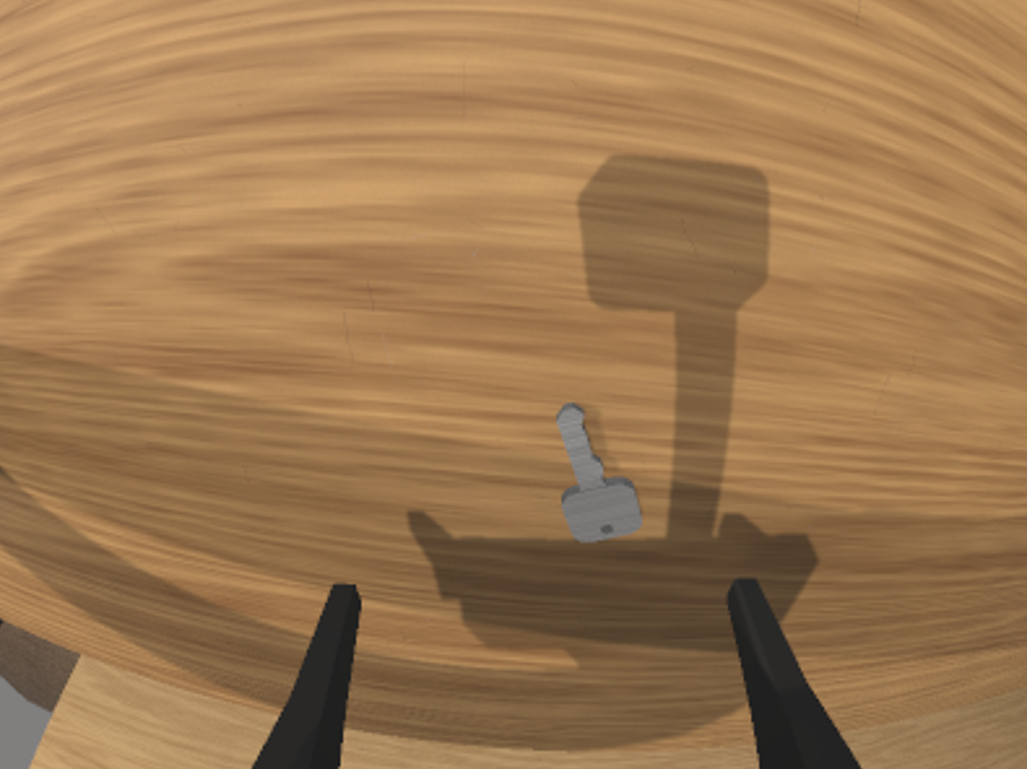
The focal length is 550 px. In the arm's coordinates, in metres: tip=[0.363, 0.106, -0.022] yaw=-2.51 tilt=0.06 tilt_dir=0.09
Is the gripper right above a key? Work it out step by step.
Key: pixel (594, 492)
Spot straight below the gripper: (548, 486)
Error right in the image ≈ 0.013 m
Error up in the image ≈ 0.001 m
Image right, in the arm's axes = (cos(yaw), sin(yaw)) = (cos(-2.51), sin(-2.51)) = (-0.807, -0.590)
Image up, in the arm's axes = (-sin(yaw), cos(yaw)) = (0.590, -0.807)
Move = error right · image right + error up · image up = 0.013 · (-0.807, -0.590) + 0.001 · (0.590, -0.807) = (-0.010, -0.008) m
New position = tip + move = (0.363, 0.106) + (-0.010, -0.008) = (0.353, 0.098) m
Distance to move = √((-0.010)² + (-0.008)²) = 0.013 m
Lined up (within 0.02 m)? 0.013 < 0.02, so yes
